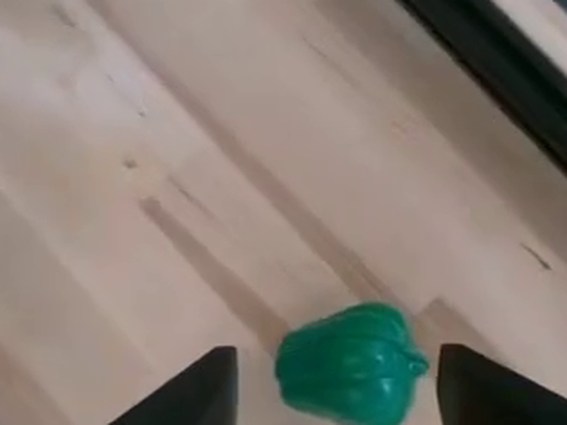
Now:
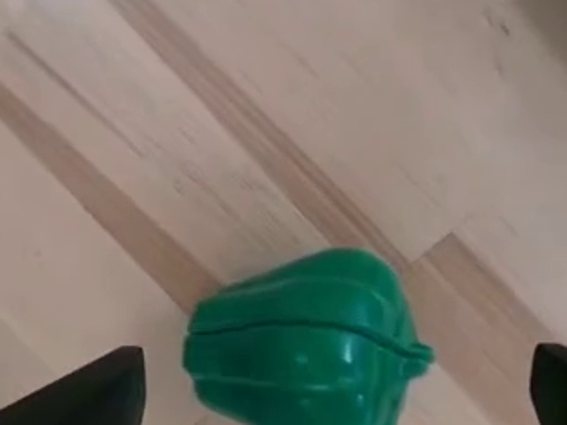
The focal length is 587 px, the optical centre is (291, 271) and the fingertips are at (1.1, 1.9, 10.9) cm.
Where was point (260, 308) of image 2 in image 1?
[324, 333]
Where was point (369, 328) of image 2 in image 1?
[390, 338]
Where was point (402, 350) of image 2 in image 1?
[411, 356]
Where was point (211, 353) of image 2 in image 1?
[292, 364]
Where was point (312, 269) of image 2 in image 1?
[352, 311]
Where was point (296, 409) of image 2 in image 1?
[347, 391]
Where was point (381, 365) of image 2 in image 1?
[399, 363]
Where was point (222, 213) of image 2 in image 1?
[295, 286]
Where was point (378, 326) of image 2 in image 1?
[396, 338]
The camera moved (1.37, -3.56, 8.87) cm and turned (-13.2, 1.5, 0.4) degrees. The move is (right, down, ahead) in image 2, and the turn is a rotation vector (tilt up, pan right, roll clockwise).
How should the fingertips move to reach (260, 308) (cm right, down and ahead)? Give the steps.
Match in image 1: (324, 333)
Lens distortion: small
Corrected for the turn = (324, 333) rotated by (13.2, -1.5, -0.4) degrees = (309, 197)
Disparity in y = 197 - 308 = -111 px
Pixels from centre = 197 - 271 = -74 px
Depth = (focal length · move down - pixels from centre · move ahead) / disparity = (587 · (-3.56) - (-74) · 8.87) / (-111) = (-2089.72 - (-656.38)) / (-111) = -1433.34 / (-111) = 12.9 cm
Right of the camera = (x - centre x) · depth / focal length = (260 - 291) · 12.9 / 587 = -0.7 cm
Down from the camera = (y - centre y) · depth / focal length = (308 - 271) · 12.9 / 587 = 0.8 cm
Offset = (right, down, depth) - fingertips = (-0.7, 0.8, 12.9) - (1.1, 1.9, 10.9) = (-1.8, -1.1, 2.0) cm
Between the fingers? no
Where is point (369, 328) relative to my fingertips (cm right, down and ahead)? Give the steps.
Match in image 1: (390, 338)
Lens distortion: small
Corrected for the turn = (390, 338) rotated by (13.2, -1.5, -0.4) degrees = (374, 202)
Disparity in y = 202 - 328 = -126 px
Pixels from centre = 202 - 271 = -69 px
Depth = (focal length · move down - pixels from centre · move ahead) / disparity = (587 · (-3.56) - (-69) · 8.87) / (-126) = (-2089.72 - (-612.03)) / (-126) = -1477.69 / (-126) = 11.7 cm
Right of the camera = (x - centre x) · depth / focal length = (369 - 291) · 11.7 / 587 = 1.6 cm
Down from the camera = (y - centre y) · depth / focal length = (328 - 271) · 11.7 / 587 = 1.1 cm
Offset = (right, down, depth) - fingertips = (1.6, 1.1, 11.7) - (1.1, 1.9, 10.9) = (0.5, -0.8, 0.8) cm
Between the fingers? maybe
